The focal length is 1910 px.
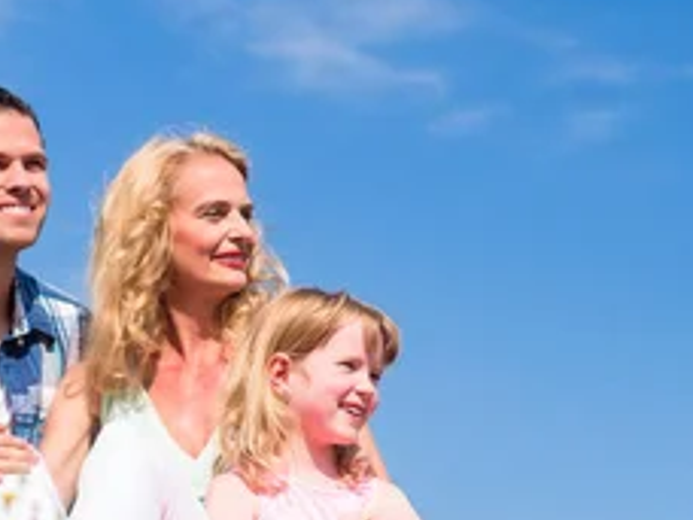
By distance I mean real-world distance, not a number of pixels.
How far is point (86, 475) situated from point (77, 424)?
4.48 ft

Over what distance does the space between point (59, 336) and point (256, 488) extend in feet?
8.47

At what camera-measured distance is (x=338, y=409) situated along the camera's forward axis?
8.24 metres

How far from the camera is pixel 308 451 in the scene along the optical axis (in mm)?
8344

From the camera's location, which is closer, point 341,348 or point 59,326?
point 341,348

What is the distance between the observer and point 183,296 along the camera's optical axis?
30.9 ft

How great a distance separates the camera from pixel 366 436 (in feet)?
28.9

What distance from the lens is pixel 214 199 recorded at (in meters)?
9.33

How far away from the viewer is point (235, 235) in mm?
9271

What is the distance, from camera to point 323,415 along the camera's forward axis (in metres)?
8.24

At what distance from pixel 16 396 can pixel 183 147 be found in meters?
1.72

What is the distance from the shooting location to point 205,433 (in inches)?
357

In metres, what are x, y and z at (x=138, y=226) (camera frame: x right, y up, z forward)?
(-1.01, 0.16, 9.32)

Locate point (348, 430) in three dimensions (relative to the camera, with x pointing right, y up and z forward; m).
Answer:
(0.01, -0.73, 8.23)

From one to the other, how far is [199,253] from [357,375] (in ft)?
4.45

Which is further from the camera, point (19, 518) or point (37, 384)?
point (37, 384)

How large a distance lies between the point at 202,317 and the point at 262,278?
0.36m

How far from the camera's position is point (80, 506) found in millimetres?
7488

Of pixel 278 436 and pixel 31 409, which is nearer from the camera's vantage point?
pixel 278 436

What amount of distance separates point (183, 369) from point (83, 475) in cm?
163

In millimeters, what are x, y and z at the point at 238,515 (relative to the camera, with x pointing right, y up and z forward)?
(-447, -1060, 7940)
